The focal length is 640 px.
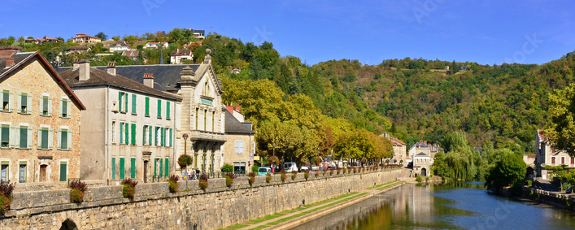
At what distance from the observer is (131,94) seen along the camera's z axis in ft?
154

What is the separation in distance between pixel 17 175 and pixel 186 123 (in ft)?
69.8

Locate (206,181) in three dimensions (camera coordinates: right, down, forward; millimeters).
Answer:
(-5289, 4378, 41589)

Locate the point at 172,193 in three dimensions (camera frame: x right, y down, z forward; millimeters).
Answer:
(-6696, 4605, 36923)

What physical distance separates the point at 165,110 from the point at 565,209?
50.2m

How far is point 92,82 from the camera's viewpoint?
44739 mm

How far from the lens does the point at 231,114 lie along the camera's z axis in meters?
76.4

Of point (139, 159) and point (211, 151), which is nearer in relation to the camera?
point (139, 159)

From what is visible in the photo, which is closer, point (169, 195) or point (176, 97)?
point (169, 195)

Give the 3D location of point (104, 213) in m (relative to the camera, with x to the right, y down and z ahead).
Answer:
(-8.76, 4.71, 30.20)

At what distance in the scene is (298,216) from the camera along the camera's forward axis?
56216 mm

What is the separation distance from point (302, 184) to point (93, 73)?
2743 cm

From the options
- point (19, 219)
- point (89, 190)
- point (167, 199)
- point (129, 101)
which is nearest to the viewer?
point (19, 219)

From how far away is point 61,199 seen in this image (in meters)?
26.9

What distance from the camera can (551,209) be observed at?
76.7m

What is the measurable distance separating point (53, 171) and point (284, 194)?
81.6ft

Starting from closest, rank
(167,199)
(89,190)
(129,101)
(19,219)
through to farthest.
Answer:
(19,219) < (89,190) < (167,199) < (129,101)

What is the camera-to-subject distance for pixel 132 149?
47.3 meters

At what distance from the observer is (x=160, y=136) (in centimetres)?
5168

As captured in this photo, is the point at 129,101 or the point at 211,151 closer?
the point at 129,101

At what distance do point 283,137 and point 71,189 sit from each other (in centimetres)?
5213

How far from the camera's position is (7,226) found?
76.8 ft

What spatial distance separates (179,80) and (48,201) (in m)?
33.0
